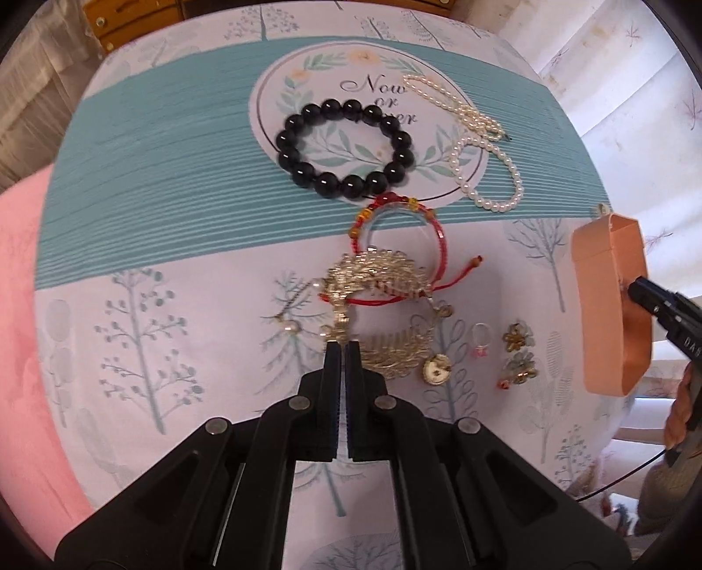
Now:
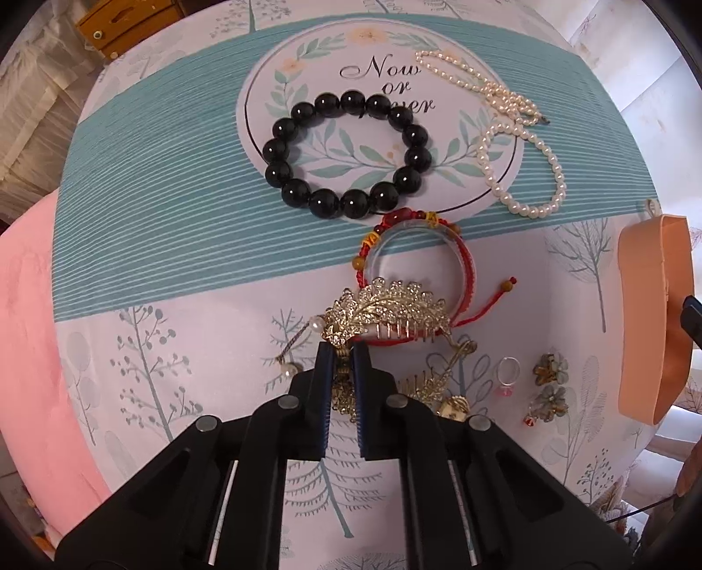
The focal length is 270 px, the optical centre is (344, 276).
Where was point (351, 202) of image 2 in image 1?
[350, 184]
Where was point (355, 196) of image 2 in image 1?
[353, 180]
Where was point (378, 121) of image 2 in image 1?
[370, 126]
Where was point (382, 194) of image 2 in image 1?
[375, 180]
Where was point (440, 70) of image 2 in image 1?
[422, 91]
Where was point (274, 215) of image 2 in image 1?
[280, 191]
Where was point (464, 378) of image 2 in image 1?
[444, 339]
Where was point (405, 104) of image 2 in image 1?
[393, 115]
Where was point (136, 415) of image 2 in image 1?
[117, 386]
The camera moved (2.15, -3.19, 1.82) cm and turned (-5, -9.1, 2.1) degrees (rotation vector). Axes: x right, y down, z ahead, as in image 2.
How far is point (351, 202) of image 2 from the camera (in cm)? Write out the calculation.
Match in image 1: (350, 184)
Lens distortion: small
With the camera's turn undone = (350, 184) rotated by (5, 9.1, -2.1) degrees = (390, 154)
Shift in y = 154 − 202 = -48 px
Pixels from centre = 154 − 276 = -122 px
Depth = (focal length × move down − pixels from centre × move ahead) / shift = (270 × (-3.19) − (-122) × 1.82) / (-48) = (-861.3 − (-222.04)) / (-48) = -639.26 / (-48) = 13.3 cm
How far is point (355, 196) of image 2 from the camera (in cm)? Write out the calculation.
Match in image 1: (353, 180)
Lens distortion: small
With the camera's turn undone = (353, 180) rotated by (5, 9.1, -2.1) degrees = (393, 149)
Shift in y = 149 − 196 = -47 px
Pixels from centre = 149 − 276 = -127 px
Depth = (focal length × move down − pixels from centre × move ahead) / shift = (270 × (-3.19) − (-127) × 1.82) / (-47) = (-861.3 − (-231.14)) / (-47) = -630.16 / (-47) = 13.4 cm
